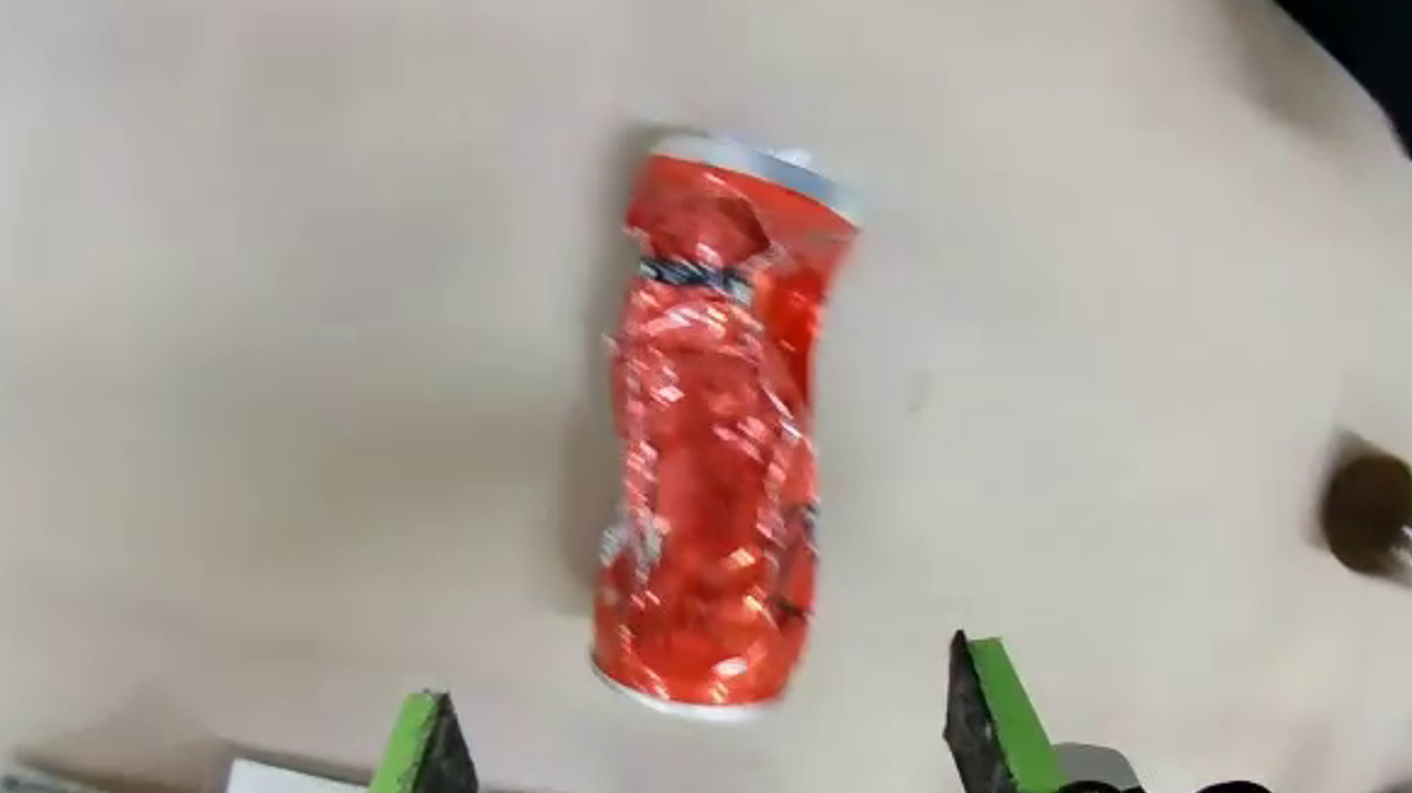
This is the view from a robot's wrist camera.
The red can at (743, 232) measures 4.4 cm across.
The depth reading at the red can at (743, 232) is 17.3 cm.
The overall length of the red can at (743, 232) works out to 12.4 cm.
